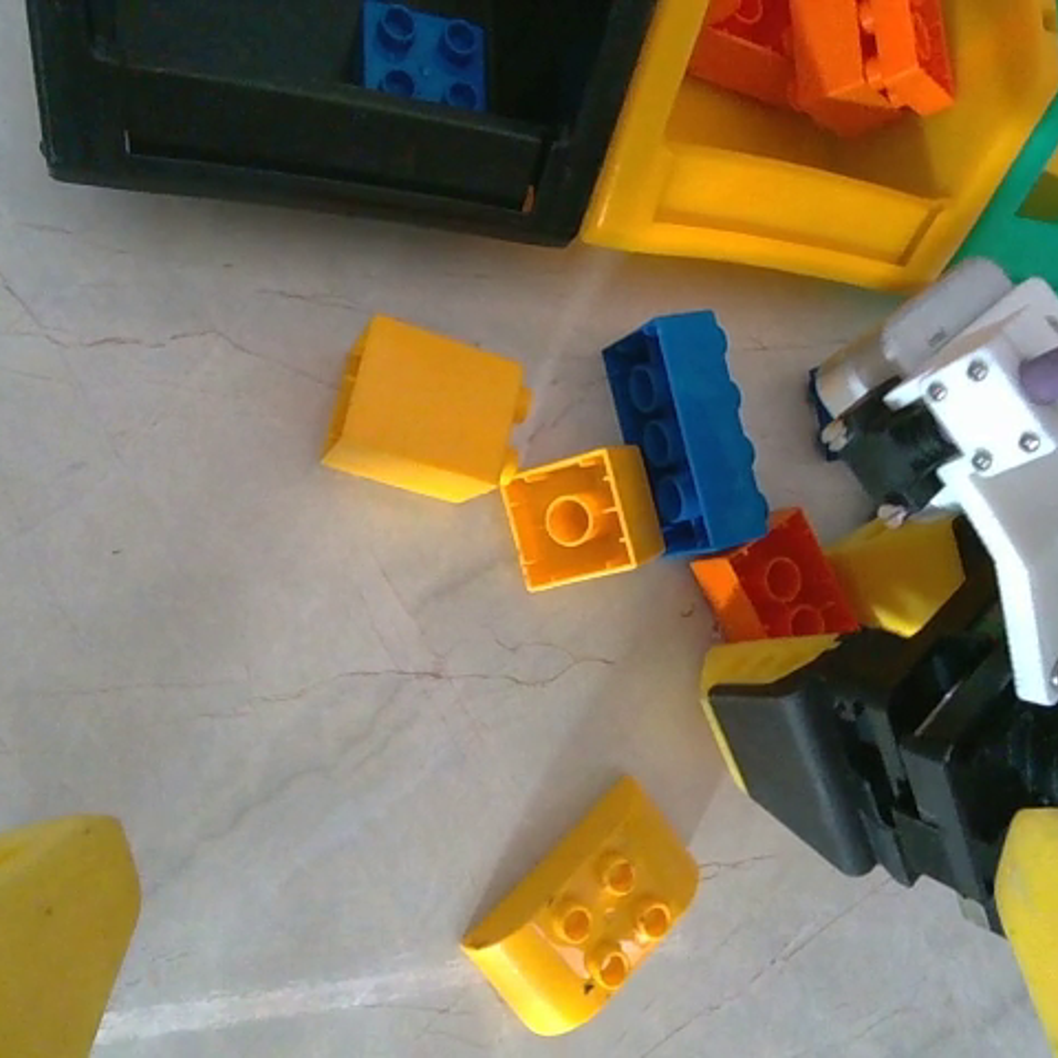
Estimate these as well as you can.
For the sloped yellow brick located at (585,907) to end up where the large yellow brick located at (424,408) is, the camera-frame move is 3.8 cm to the left, 12.3 cm up and 1.7 cm back.
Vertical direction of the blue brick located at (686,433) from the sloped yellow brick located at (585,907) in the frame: up
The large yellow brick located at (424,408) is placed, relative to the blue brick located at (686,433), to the left in this shot.
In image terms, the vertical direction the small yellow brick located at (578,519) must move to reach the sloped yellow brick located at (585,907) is down.
